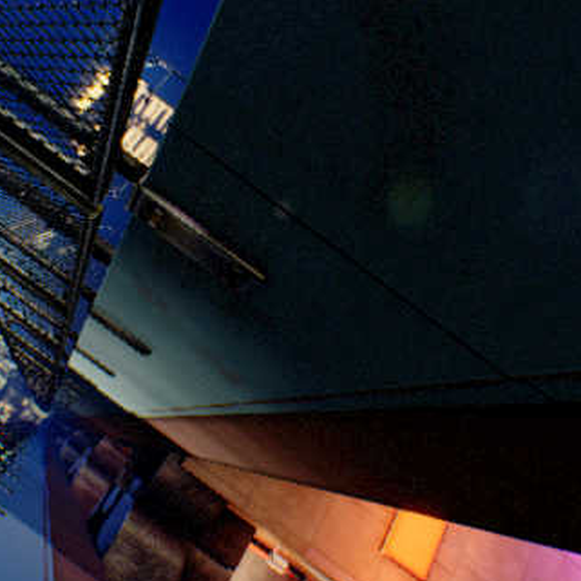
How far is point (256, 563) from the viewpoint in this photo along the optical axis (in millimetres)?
27872

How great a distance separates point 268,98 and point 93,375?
762 cm

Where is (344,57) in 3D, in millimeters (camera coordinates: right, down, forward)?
(101, -456, 1098)

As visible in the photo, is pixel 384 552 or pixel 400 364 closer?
pixel 400 364

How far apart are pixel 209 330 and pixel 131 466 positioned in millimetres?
12598

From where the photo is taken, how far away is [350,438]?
3.56 metres

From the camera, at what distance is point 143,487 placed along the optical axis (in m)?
11.8

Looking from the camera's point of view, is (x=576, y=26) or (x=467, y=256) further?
(x=467, y=256)

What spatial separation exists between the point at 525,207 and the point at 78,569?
894 cm

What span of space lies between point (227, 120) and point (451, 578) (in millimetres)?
13923

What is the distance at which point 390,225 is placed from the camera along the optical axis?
1502mm

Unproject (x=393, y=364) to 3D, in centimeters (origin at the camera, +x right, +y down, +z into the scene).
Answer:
(36, 25, 223)

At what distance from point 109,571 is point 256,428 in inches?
320

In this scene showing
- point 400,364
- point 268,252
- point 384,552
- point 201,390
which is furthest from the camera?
point 384,552

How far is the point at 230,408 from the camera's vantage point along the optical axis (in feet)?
15.5

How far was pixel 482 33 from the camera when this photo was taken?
3.05 feet

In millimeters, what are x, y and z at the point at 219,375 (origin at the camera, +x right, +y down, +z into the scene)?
(-488, 537, 3877)

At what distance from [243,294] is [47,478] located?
1786 centimetres

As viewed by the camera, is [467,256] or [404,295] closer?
[467,256]

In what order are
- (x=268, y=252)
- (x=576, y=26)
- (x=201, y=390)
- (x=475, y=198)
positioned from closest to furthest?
(x=576, y=26) → (x=475, y=198) → (x=268, y=252) → (x=201, y=390)

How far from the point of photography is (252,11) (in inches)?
43.5

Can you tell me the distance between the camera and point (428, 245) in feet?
4.91

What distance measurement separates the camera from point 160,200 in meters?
2.04
